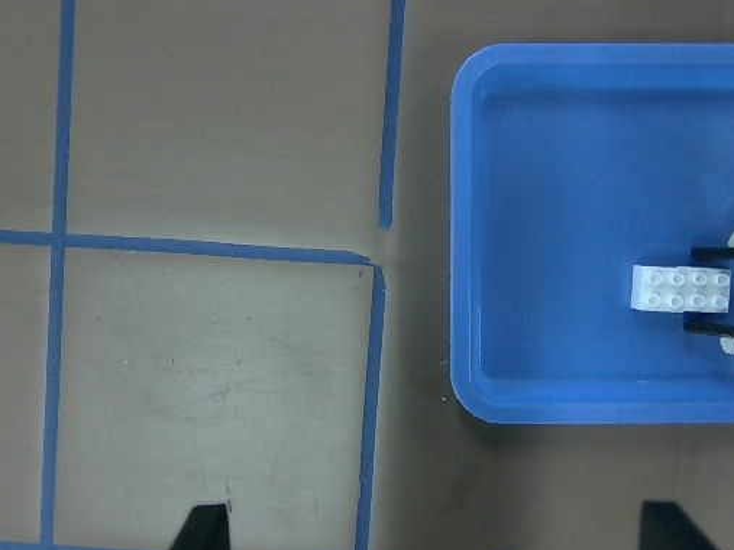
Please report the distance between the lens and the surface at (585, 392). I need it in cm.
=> Around 49.0 centimeters.
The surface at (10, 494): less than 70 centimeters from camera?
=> Yes.
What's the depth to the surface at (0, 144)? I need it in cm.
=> Around 50.2 centimeters.
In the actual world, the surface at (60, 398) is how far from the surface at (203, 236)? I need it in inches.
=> Around 6.5 inches.
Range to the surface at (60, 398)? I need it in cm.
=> Around 51.4 centimeters.
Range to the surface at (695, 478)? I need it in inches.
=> Around 19.8 inches.
